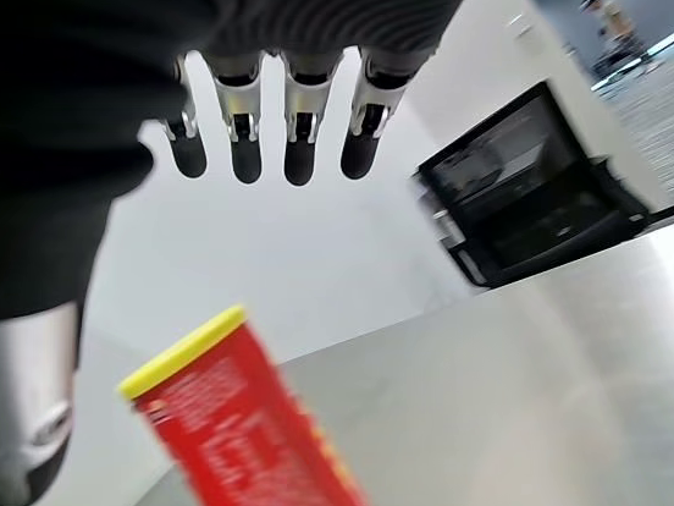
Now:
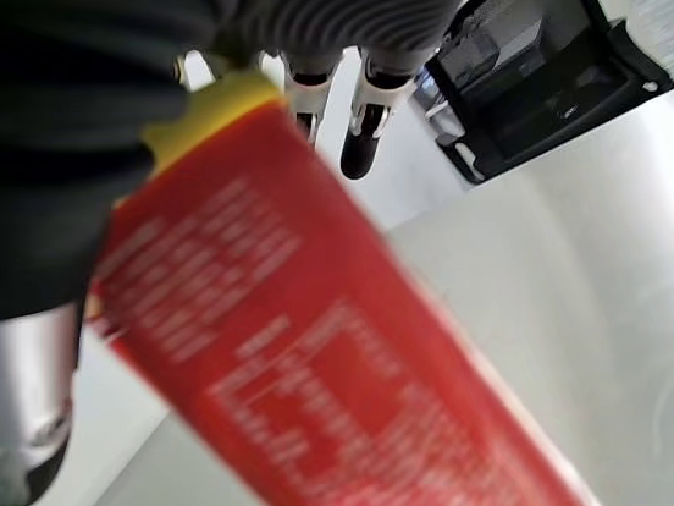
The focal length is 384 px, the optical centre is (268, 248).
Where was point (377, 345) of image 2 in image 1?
[259, 427]
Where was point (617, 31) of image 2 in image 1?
[599, 168]
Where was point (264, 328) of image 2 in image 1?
[201, 411]
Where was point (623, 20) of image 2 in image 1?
[606, 158]
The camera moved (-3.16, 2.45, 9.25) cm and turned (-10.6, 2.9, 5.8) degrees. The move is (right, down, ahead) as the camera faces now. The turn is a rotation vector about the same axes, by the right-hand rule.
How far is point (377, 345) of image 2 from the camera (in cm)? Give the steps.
Match in image 1: (259, 427)
Lens distortion: small
With the camera's turn undone = (259, 427) rotated by (10.6, -2.9, -5.8) degrees = (254, 348)
Shift in x = 254 − 377 = -123 px
Pixels from centre = 254 − 268 = -14 px
Depth = (focal length × move right − pixels from centre × move ahead) / shift = (384 × (-3.16) − (-14) × 9.25) / (-123) = (-1213.44 − (-129.5)) / (-123) = -1083.94 / (-123) = 8.8 cm
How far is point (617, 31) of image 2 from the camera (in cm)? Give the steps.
Match in image 1: (599, 168)
Lens distortion: small
With the camera's turn undone = (599, 168) rotated by (10.6, -2.9, -5.8) degrees = (573, 61)
Shift in x = 573 − 617 = -44 px
Pixels from centre = 573 − 268 = 305 px
Depth = (focal length × move right − pixels from centre × move ahead) / shift = (384 × (-3.16) − 305 × 9.25) / (-44) = (-1213.44 − 2821.25) / (-44) = -4034.69 / (-44) = 91.7 cm
